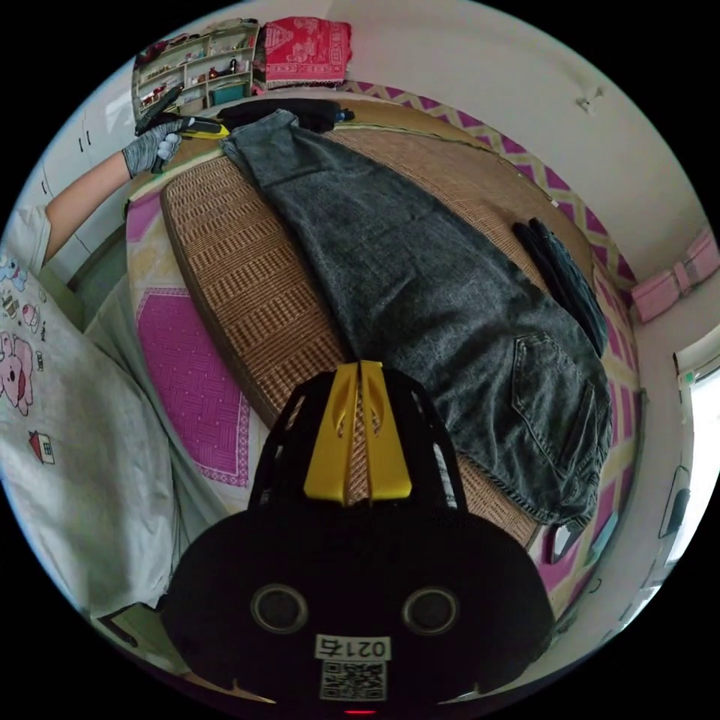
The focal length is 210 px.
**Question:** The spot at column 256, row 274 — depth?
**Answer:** 25.7 centimetres.

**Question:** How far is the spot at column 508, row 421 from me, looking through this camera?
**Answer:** 24.5 centimetres.

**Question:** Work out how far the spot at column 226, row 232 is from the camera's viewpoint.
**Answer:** 26.9 centimetres.

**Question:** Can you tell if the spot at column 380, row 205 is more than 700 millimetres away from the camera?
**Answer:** No.

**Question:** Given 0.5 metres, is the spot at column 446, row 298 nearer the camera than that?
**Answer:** Yes.

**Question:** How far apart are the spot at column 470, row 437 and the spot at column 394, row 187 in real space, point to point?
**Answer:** 49.4 centimetres.

